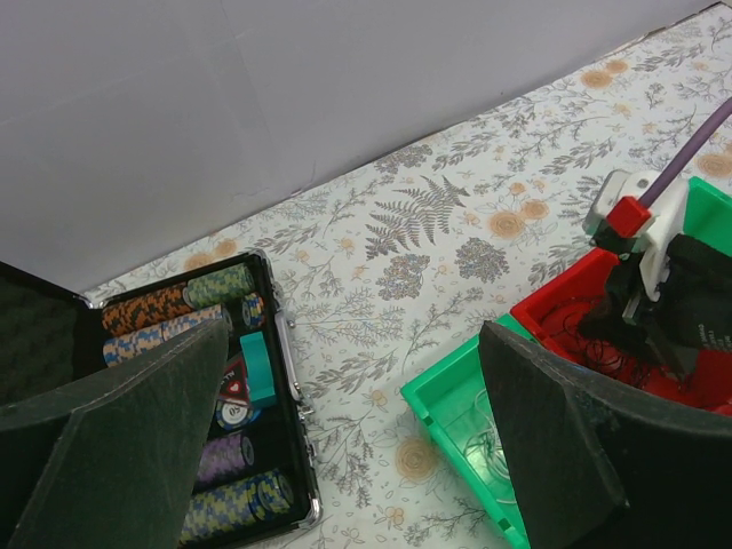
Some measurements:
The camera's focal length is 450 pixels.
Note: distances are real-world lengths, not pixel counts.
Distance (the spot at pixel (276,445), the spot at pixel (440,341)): 7.7 inches
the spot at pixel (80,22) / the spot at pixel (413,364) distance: 16.6 inches
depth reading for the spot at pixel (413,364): 18.4 inches
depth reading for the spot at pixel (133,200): 20.0 inches
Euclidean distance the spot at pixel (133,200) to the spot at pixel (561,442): 20.7 inches
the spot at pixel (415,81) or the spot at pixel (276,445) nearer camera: the spot at pixel (276,445)
